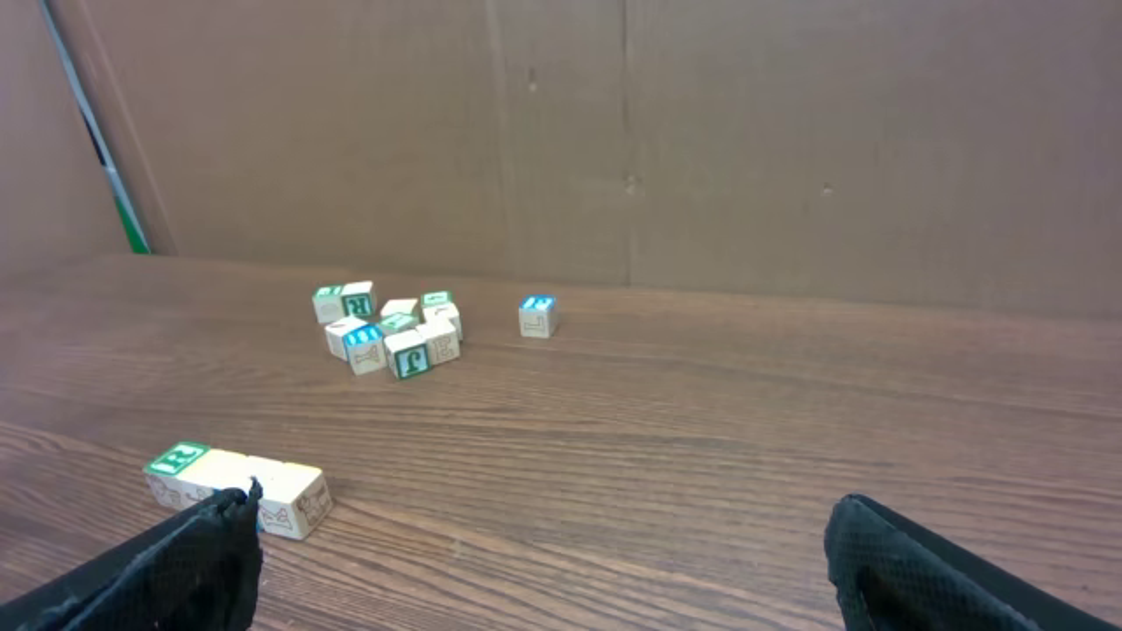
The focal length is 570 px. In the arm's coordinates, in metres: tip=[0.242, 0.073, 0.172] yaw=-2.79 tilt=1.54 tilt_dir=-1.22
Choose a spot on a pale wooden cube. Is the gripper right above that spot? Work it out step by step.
Pale wooden cube: pixel (539, 305)
Where the gripper would land: below the picture
Offset right in the picture ≈ -0.028 m
Offset up in the picture ≈ 0.419 m
Picture right, in the arm's axes = (cos(yaw), sin(yaw)) = (cos(-2.79), sin(-2.79)) = (-0.939, -0.344)
Picture up, in the arm's axes = (-sin(yaw), cos(yaw)) = (0.344, -0.939)
Move = offset right × picture right + offset up × picture up = -0.028 × (-0.939, -0.344) + 0.419 × (0.344, -0.939) = (0.170, -0.384) m
New position = tip + move = (0.242, 0.073) + (0.170, -0.384) = (0.412, -0.311) m
Length of the move = √(0.170² + (-0.384)²) = 0.420 m
Lined up (within 0.02 m)? 0.420 ≥ 0.02, so no
